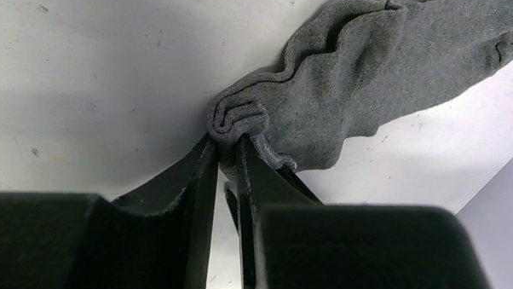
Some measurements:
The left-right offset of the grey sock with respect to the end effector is 8 cm to the right.
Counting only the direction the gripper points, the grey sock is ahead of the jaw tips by 3 cm.
